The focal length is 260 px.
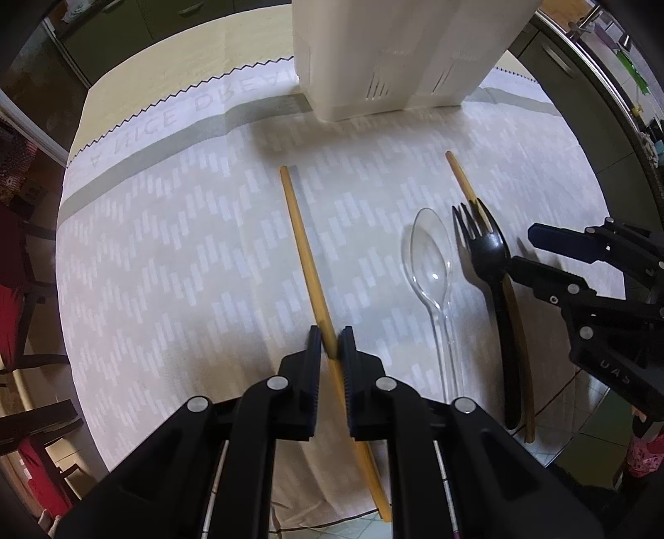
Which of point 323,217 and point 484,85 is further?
point 484,85

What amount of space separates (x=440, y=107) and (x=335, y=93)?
10.0cm

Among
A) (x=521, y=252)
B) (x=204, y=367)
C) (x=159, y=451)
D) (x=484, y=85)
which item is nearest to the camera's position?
(x=159, y=451)

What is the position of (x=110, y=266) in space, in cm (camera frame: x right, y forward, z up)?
(-14.6, 12.3, 0.4)

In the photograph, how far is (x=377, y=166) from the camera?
0.144 m

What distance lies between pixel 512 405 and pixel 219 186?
0.235m

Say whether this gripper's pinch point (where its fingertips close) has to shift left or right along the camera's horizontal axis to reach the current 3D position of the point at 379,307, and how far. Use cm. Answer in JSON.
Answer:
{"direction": "right", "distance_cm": 2.7}

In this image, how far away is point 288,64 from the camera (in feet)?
0.507

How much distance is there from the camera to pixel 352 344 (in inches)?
4.13

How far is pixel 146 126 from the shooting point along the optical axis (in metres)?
0.139

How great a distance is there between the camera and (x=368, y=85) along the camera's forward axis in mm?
117

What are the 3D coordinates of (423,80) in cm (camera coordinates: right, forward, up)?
(6.0, 12.1, 12.3)

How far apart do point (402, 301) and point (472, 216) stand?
0.238ft

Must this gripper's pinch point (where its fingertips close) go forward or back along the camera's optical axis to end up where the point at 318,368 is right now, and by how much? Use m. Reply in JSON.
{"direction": "back", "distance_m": 0.037}

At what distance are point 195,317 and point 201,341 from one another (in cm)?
1.3

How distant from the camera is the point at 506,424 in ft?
0.399

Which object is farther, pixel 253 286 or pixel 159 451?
pixel 253 286

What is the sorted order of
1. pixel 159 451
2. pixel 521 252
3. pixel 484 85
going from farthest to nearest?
pixel 484 85 > pixel 521 252 > pixel 159 451

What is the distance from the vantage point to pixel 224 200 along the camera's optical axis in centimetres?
13.4

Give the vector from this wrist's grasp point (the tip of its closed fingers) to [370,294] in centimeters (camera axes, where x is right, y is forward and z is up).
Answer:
(2.2, 0.2, 2.4)

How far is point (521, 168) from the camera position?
0.158m

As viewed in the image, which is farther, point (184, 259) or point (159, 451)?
point (184, 259)

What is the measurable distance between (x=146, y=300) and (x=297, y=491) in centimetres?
14.8

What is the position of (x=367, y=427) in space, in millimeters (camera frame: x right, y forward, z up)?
(11, 64, -45)

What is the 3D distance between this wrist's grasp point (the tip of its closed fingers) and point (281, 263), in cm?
4.7

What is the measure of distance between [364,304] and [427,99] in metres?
0.152

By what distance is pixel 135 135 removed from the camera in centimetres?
13.7
